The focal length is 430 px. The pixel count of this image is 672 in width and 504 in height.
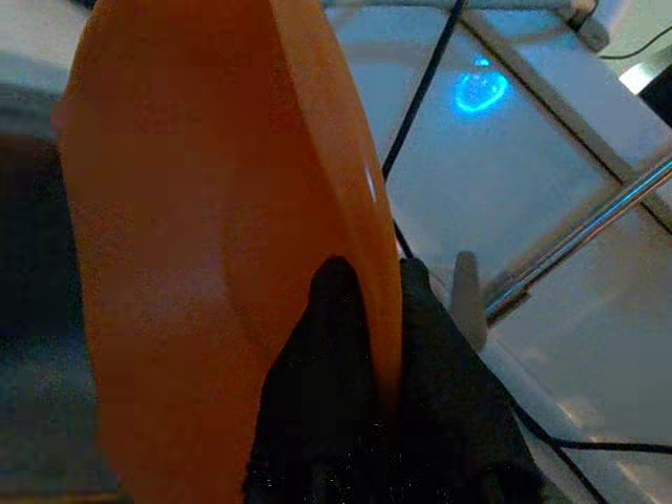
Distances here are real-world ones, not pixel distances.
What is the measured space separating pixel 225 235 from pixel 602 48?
0.31m

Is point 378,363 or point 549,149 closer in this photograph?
point 378,363

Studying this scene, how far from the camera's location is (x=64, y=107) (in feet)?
0.60

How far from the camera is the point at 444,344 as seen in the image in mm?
63

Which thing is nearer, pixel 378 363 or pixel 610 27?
pixel 378 363

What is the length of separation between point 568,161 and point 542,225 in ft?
0.18

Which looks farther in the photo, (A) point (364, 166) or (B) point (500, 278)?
(B) point (500, 278)

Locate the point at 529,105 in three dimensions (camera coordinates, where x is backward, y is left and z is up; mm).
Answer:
(-335, -160, 115)

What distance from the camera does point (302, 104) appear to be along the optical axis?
2.72 inches

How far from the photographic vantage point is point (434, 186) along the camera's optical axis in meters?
0.37

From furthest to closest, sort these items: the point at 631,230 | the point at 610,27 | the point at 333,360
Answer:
1. the point at 631,230
2. the point at 610,27
3. the point at 333,360

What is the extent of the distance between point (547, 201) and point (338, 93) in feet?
1.10

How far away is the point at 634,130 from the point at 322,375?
0.36 m

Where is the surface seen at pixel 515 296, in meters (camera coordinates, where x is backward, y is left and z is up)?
(-0.315, -0.138, -0.038)

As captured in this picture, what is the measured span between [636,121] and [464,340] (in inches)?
13.64

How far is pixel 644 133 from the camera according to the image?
0.32 meters

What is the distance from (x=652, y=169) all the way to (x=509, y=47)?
0.14 metres

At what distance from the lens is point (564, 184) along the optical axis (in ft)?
1.12

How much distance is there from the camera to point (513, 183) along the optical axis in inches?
13.83

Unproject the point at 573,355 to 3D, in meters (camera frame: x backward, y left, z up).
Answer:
(-0.375, -0.219, -0.099)

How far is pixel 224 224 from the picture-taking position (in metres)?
0.16

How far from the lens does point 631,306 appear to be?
35.3 cm

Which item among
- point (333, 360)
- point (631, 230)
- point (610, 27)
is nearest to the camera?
point (333, 360)
